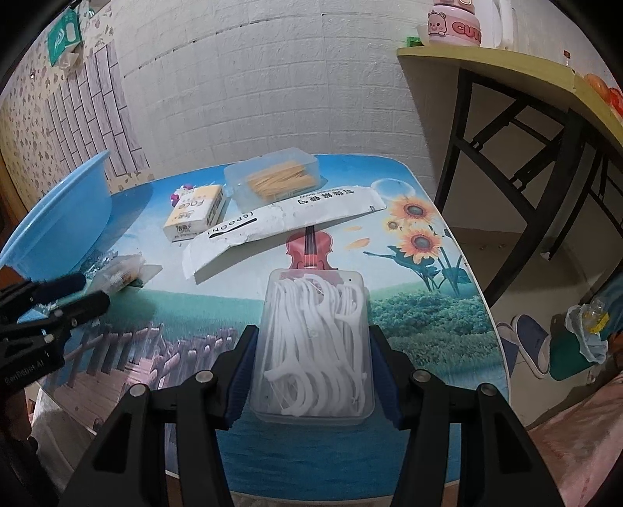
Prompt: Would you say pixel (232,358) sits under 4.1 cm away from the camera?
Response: no

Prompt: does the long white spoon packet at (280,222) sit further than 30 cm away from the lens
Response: no

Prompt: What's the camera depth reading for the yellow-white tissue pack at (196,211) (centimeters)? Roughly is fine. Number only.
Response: 19

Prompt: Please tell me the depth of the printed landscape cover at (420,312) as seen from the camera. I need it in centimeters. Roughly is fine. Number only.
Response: 14

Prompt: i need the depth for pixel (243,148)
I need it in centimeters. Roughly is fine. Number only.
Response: 69

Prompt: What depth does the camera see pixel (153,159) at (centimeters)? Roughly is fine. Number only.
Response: 70

